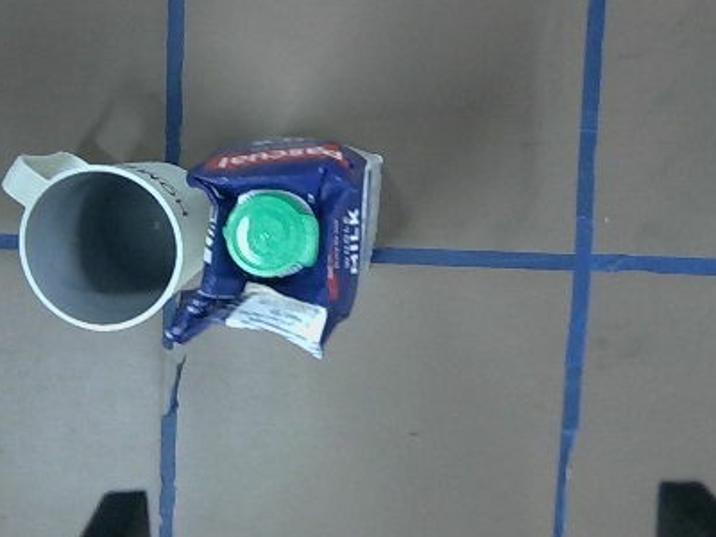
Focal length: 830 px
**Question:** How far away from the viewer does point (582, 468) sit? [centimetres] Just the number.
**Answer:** 51.5

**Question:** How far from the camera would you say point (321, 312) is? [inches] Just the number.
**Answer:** 11.8

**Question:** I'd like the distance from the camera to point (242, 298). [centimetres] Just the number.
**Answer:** 31.1

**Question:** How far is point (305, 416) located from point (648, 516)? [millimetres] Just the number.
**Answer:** 215

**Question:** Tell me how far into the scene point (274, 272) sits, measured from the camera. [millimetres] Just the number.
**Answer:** 306

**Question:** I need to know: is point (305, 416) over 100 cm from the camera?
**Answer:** No.

